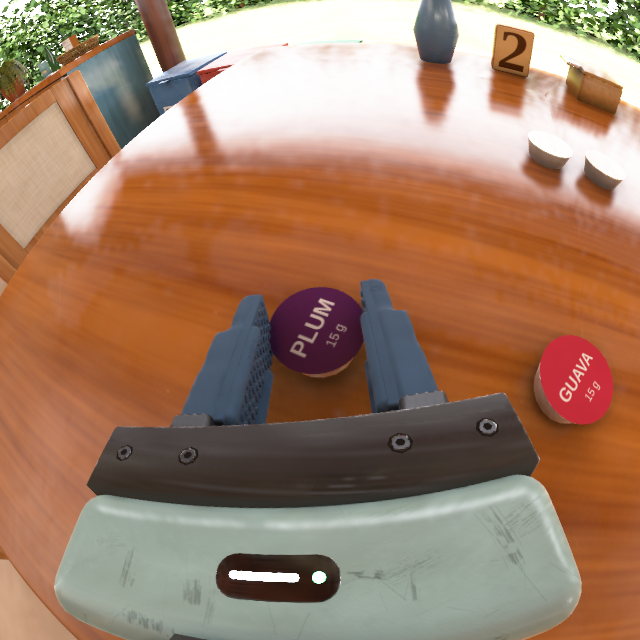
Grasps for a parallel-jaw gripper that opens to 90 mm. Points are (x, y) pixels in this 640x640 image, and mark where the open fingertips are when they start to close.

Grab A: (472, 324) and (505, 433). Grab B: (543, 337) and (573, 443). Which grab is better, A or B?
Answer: B

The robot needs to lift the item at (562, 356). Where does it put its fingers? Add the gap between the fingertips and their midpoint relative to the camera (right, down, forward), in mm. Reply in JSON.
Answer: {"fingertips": [[532, 333], [596, 443]], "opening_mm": 67, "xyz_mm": [122, 34, 132]}

